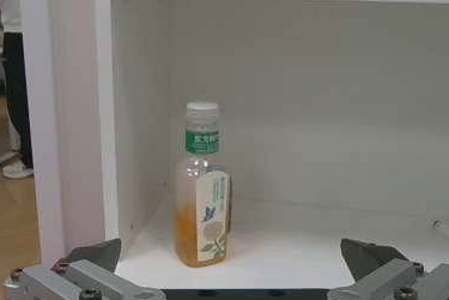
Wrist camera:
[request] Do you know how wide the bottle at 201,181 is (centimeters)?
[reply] 6.6 centimeters
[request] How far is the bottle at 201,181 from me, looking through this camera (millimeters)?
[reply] 559 millimeters
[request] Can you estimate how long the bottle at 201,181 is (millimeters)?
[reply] 205 millimeters
